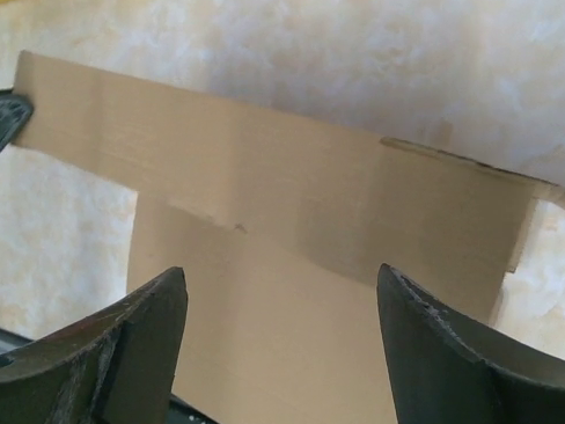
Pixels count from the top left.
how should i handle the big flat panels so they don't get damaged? hold them gently by the edges and fold only along the creases so they don't bend or tear.
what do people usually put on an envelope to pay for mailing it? a postage stamp
Compute the depth of the cardboard at (x=307, y=210) in camera coordinates. Answer in a sentence. It's about 7.7 inches away.
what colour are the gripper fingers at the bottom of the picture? black or very dark grey
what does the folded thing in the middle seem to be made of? it looks like it's made of cardboard.
